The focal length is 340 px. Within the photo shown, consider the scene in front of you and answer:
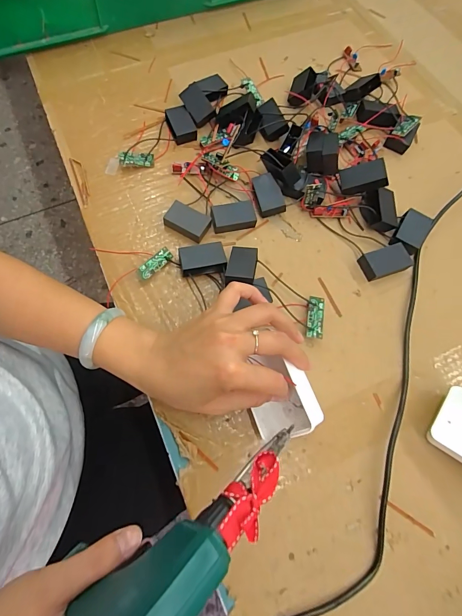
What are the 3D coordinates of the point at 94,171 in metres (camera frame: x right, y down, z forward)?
(-0.172, -0.175, 0.391)

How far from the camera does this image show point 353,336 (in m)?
0.38

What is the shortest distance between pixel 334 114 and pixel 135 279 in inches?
13.29

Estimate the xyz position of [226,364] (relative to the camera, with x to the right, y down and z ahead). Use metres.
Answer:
(-0.006, 0.038, 0.260)

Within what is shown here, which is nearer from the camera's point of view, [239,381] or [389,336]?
[239,381]

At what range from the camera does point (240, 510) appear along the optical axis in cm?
23.3

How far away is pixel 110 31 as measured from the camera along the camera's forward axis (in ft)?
1.49

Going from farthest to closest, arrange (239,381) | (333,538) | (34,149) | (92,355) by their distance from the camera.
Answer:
1. (34,149)
2. (333,538)
3. (92,355)
4. (239,381)

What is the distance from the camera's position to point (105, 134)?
40.5 cm

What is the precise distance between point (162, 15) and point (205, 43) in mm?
85

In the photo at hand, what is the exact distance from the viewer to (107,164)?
395mm

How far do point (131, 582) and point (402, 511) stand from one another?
23.8 centimetres

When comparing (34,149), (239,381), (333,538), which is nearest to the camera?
(239,381)

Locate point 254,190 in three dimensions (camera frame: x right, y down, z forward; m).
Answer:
(0.026, -0.149, 0.401)

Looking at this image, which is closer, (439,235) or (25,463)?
(25,463)

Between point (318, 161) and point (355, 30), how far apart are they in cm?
32.4

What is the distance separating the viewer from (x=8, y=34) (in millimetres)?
399

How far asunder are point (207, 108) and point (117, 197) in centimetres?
17.1

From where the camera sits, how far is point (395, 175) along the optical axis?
442 millimetres

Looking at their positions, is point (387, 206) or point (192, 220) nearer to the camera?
point (192, 220)

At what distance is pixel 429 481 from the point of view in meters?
0.35

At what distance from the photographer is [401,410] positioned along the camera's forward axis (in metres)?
0.36

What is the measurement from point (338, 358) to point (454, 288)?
0.16 metres
